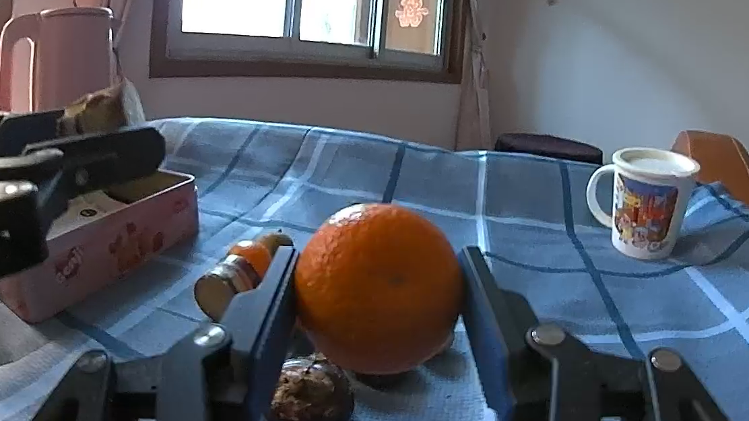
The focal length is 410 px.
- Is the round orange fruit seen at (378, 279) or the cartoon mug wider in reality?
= cartoon mug
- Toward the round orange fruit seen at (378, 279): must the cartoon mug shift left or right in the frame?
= left
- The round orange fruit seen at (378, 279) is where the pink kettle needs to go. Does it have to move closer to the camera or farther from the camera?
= closer
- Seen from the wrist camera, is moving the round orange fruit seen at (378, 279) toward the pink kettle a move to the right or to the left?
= left
